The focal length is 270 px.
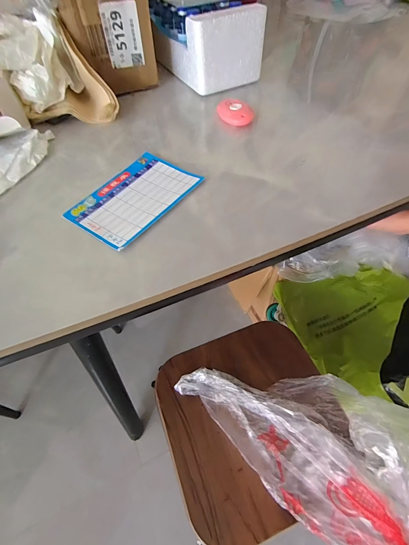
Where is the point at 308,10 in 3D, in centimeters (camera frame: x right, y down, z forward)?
(23.8, -60.1, 61.1)

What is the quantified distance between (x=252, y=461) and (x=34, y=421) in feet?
2.634

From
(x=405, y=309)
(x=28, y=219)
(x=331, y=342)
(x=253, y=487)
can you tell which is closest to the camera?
(x=28, y=219)

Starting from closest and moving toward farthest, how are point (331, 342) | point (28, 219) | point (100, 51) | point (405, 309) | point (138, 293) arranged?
point (138, 293) < point (28, 219) < point (100, 51) < point (405, 309) < point (331, 342)

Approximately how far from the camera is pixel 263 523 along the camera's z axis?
0.345 meters

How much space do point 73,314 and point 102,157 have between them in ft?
0.587

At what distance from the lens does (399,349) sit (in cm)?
48.9

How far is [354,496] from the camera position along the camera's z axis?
30.6 centimetres

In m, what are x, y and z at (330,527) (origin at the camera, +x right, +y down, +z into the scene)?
(0.143, 0.291, 0.304)

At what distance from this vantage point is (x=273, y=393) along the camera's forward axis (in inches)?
16.66

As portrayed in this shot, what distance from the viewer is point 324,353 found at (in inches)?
22.35

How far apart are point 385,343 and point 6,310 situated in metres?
0.612

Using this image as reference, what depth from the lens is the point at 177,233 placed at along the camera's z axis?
20.2 cm

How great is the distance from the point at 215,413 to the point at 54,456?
2.232ft

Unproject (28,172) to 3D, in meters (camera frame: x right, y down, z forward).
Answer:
(-0.171, -0.097, 0.259)

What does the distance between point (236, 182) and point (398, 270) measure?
461 millimetres

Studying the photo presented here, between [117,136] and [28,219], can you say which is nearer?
[28,219]

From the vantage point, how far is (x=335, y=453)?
0.335m

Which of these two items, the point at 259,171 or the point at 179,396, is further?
the point at 179,396

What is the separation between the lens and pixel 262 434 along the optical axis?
0.379 m

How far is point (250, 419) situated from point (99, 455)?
626mm

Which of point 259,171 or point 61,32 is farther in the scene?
point 61,32

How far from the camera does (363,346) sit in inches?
21.61
